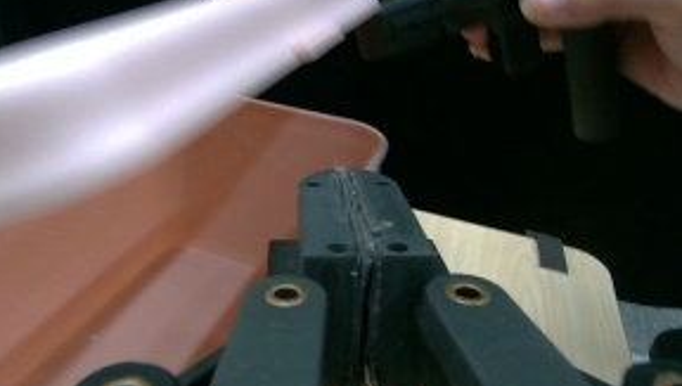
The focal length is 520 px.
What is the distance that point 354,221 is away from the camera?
0.09 m

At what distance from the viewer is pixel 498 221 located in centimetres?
100.5

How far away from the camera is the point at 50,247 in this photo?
0.27m

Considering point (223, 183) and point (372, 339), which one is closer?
point (372, 339)

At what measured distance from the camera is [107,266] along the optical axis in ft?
1.05

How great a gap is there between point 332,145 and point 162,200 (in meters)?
0.13

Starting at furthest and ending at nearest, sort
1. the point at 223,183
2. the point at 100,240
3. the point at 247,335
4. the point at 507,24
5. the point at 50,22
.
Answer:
the point at 50,22 > the point at 223,183 > the point at 100,240 > the point at 507,24 > the point at 247,335

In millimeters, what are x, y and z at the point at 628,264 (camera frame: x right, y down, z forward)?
(525, 129, 985)

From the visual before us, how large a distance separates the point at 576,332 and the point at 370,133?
202 mm

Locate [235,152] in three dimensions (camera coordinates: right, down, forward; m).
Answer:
(-0.069, -0.026, 0.330)

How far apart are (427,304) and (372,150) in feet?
0.72

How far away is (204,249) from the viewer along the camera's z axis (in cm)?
37.7

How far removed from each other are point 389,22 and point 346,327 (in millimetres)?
211

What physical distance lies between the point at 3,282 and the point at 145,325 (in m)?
0.09

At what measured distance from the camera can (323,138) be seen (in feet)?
0.99

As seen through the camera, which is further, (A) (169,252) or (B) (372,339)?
(A) (169,252)

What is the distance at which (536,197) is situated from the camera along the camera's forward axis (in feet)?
3.15

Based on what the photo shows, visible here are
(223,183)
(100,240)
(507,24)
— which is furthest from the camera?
(223,183)

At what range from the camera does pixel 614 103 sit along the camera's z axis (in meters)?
0.28

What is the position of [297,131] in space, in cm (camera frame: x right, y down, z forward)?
(-2.7, -3.7, 30.6)

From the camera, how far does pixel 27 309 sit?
10.40 inches

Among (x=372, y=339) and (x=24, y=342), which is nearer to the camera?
(x=372, y=339)

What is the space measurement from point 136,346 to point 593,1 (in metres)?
0.29
